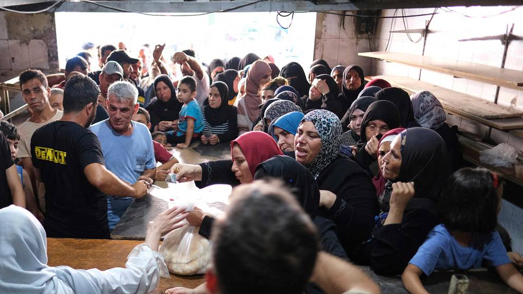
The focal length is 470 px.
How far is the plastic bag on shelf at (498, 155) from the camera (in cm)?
466.8
